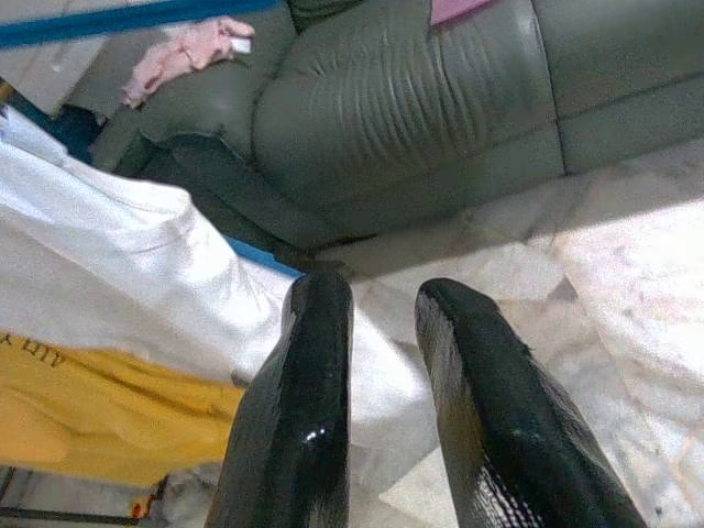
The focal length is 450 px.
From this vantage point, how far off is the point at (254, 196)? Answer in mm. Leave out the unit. 1002
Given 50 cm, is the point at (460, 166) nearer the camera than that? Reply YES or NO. NO.
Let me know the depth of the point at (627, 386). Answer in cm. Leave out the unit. 73.0
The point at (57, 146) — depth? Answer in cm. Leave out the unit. 26.7
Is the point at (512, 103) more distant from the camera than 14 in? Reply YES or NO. YES.
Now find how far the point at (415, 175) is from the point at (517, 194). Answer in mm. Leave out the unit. 289
